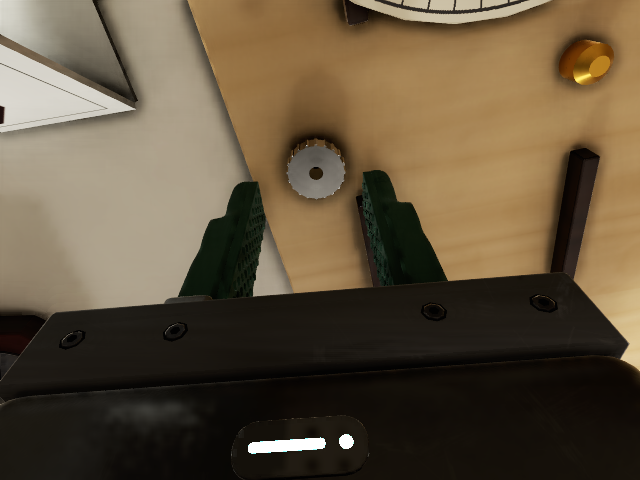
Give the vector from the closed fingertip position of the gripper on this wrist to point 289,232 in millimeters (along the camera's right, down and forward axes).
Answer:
(-14, 15, 49)

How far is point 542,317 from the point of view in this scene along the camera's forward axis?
68mm

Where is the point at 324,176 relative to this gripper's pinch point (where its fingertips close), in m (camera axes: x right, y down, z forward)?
(0.006, -0.011, 0.016)

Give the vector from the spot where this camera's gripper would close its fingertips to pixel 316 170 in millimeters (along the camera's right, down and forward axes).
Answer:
(2, -16, 26)

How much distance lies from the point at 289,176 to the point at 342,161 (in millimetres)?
26

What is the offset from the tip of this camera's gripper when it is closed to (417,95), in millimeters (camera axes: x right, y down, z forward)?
(48, -47, 8)

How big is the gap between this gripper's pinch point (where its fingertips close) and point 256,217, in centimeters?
2.9

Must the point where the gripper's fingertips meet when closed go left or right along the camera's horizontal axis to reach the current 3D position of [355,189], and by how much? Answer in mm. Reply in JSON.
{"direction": "right", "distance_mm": 22}

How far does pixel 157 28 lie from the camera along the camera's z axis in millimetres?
162

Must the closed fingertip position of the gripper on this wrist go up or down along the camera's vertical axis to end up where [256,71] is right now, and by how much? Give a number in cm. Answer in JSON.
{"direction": "up", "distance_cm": 5.5}

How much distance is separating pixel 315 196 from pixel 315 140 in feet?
0.089

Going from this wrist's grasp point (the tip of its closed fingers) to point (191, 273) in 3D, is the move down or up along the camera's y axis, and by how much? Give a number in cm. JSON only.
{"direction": "down", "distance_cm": 2.9}

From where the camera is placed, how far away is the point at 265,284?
24.7 centimetres

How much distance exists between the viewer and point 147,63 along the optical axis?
170 mm

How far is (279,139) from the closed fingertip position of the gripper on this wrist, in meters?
0.039

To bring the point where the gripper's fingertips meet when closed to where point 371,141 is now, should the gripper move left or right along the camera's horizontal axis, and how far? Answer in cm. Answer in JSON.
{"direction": "right", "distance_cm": 2.9}

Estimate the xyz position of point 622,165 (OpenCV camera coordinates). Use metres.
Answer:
(0.157, -0.039, 0.193)

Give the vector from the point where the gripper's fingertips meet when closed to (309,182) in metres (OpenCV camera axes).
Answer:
(-0.002, -0.009, 0.017)

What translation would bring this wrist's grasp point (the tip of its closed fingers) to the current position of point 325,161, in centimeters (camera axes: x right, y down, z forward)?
(0.6, -1.8, 1.1)

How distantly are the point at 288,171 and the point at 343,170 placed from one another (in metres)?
0.026
